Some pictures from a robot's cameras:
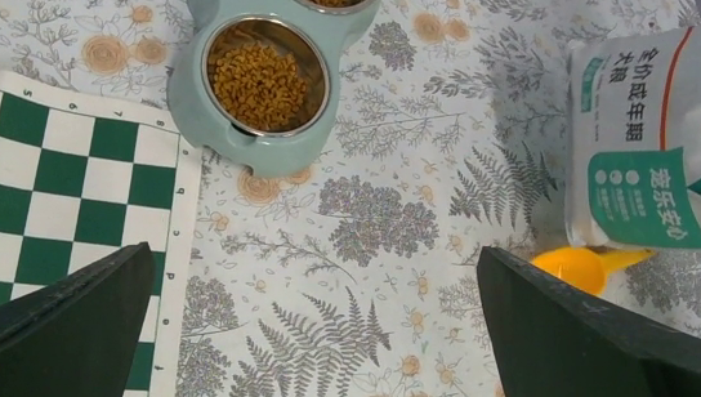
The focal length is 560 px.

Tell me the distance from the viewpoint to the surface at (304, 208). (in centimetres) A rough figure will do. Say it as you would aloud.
Fifty-three centimetres
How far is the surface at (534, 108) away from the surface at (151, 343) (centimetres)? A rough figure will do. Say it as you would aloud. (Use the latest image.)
Fifty centimetres
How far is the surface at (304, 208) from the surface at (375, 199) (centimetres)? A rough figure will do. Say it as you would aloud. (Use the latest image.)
Eight centimetres
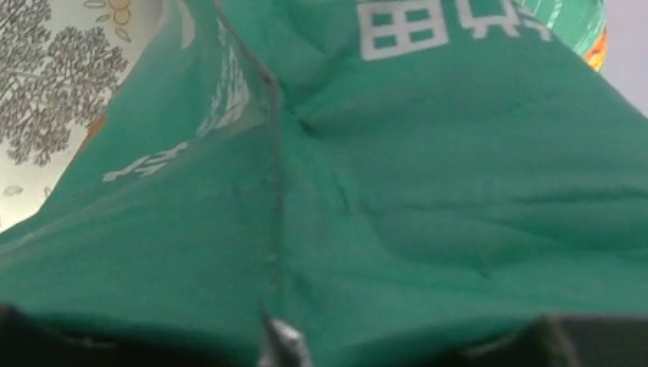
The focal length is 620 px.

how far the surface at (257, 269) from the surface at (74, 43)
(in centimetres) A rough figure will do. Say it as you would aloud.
Twenty-two centimetres
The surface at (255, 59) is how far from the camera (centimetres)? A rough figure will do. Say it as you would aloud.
Eight centimetres
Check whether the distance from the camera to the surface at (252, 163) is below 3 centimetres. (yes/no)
No
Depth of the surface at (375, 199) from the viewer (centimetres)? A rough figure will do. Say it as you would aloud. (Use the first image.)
Fifty-six centimetres
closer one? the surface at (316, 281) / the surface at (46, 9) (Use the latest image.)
The surface at (316, 281)
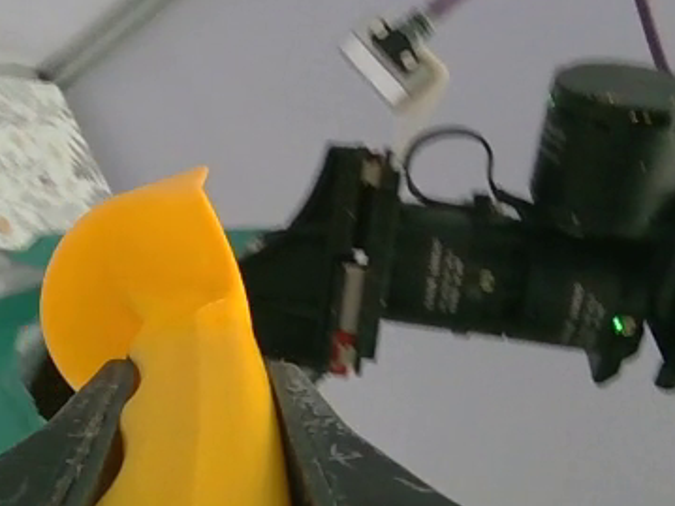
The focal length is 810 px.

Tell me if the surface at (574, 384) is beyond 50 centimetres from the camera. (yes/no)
Yes
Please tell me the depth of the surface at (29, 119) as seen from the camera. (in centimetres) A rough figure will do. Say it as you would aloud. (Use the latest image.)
Eighty-nine centimetres
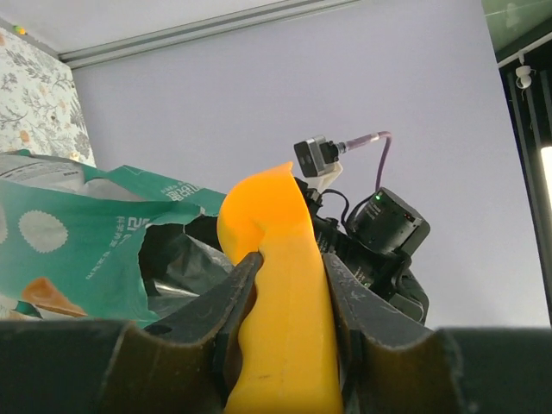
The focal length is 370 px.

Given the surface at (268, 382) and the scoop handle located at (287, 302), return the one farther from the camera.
The scoop handle located at (287, 302)
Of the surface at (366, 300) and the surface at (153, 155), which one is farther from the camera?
The surface at (153, 155)
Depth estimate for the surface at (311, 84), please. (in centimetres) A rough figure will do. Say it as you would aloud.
Eighty-five centimetres
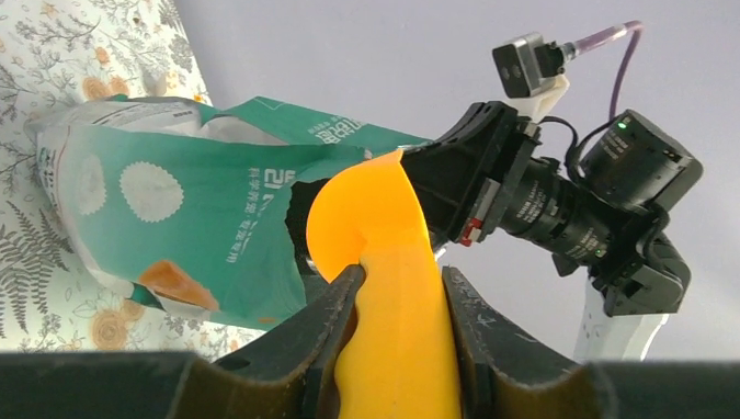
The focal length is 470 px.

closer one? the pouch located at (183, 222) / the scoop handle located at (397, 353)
The scoop handle
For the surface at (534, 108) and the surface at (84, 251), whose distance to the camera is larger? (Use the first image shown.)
The surface at (534, 108)
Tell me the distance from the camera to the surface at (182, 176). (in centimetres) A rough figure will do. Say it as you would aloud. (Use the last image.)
Thirty-one centimetres
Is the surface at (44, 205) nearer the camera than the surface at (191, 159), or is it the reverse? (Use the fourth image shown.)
The surface at (44, 205)
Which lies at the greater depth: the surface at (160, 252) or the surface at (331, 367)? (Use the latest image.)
The surface at (160, 252)
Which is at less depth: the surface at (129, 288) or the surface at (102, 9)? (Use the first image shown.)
The surface at (129, 288)
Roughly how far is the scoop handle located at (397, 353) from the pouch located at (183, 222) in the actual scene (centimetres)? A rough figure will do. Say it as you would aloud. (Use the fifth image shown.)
Twenty-five centimetres
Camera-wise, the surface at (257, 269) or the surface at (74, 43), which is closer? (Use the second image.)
The surface at (257, 269)
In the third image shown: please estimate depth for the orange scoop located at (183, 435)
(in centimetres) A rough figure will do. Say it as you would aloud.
Ten centimetres
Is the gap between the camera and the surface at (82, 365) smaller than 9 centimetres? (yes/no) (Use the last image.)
Yes
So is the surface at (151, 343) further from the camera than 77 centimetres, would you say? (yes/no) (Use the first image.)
No
